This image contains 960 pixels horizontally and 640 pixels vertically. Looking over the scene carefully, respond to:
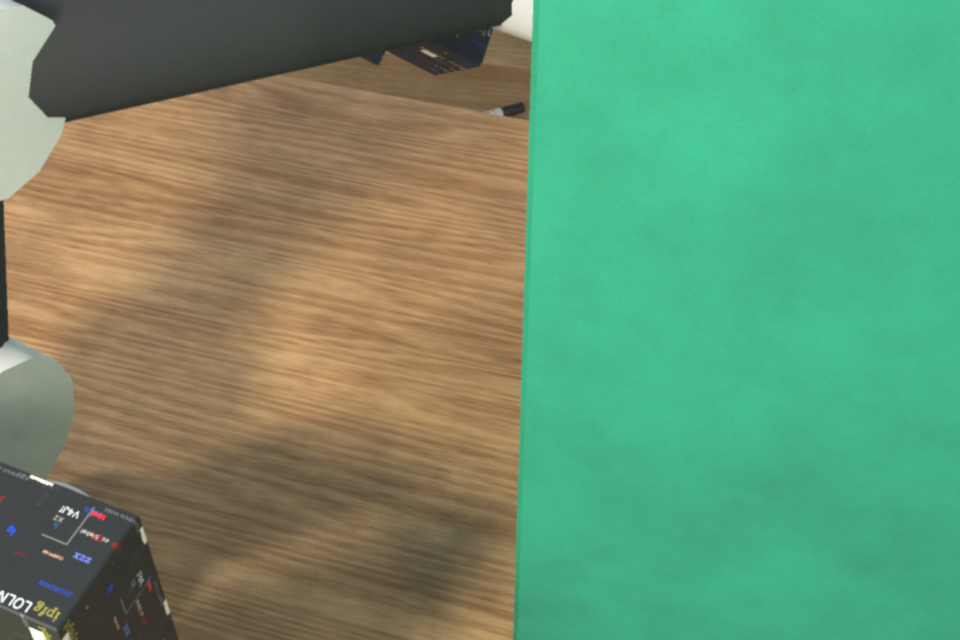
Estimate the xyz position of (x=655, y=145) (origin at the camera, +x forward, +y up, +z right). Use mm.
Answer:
(396, 49, 49)

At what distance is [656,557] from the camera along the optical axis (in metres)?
0.546

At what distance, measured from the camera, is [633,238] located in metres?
0.425

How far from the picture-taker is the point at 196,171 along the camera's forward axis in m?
1.162

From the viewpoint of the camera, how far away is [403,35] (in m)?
0.757

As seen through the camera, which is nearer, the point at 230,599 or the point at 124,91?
the point at 124,91

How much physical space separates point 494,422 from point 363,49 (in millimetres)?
328

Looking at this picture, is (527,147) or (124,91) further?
(527,147)

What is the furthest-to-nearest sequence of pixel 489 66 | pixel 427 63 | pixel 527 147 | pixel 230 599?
pixel 489 66 → pixel 527 147 → pixel 427 63 → pixel 230 599

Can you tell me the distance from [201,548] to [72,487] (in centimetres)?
9.1

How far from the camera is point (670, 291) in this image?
0.437 m

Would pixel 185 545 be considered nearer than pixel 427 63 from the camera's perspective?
Yes

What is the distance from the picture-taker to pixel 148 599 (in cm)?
60.6

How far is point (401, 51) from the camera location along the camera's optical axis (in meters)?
1.033

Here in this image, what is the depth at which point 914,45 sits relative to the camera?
0.352 meters

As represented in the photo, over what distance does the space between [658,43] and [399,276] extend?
28.39 inches

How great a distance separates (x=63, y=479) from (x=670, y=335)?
2.030 feet

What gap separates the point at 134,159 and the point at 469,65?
32.1cm

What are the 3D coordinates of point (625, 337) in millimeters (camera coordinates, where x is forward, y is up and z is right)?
(458, -6, 47)

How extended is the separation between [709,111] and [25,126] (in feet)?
1.282

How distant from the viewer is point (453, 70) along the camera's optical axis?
104.1 cm

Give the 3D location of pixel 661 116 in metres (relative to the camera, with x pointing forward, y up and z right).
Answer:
(0.388, 0.056, 0.050)

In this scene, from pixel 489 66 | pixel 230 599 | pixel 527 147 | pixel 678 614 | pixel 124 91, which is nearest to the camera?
pixel 678 614
